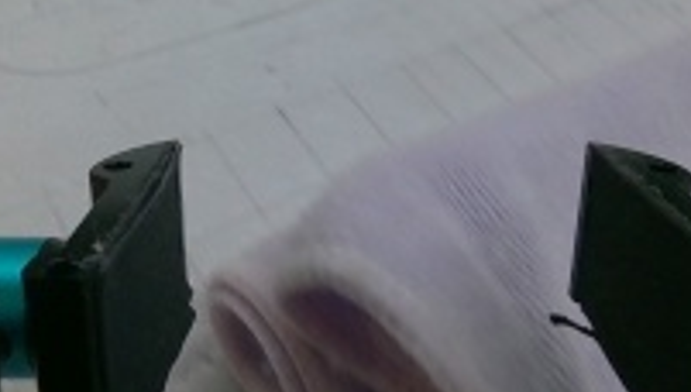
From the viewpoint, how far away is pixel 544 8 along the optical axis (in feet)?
0.764

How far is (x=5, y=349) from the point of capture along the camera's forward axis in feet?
0.234

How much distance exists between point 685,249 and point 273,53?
13.7cm

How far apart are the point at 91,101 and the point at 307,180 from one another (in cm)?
5.6

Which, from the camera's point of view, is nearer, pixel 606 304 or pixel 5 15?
pixel 606 304

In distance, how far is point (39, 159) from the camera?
0.536 ft

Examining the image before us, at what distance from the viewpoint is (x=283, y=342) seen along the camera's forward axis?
107 mm

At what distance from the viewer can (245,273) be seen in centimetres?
11.3

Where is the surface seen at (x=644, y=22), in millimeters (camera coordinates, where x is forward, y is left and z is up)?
(238, -94, 55)

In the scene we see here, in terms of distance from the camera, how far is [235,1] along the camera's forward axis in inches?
8.21

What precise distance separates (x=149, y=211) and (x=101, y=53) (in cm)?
11.8

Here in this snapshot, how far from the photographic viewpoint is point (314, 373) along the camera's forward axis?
0.106 m

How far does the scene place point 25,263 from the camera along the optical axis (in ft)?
0.244

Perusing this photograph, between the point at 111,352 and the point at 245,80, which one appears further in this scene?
the point at 245,80

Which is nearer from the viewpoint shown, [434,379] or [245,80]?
[434,379]

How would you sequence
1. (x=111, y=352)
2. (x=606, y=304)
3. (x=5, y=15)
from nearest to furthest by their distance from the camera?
(x=111, y=352) → (x=606, y=304) → (x=5, y=15)

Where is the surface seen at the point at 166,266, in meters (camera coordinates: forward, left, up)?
(0.090, 0.022, -0.009)

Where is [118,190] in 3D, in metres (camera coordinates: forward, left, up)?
(0.085, 0.026, 0.001)

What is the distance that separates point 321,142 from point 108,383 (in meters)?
0.115

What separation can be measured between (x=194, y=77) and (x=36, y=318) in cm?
12.5

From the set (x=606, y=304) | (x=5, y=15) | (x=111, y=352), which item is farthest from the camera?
(x=5, y=15)

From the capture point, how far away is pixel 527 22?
0.227 m
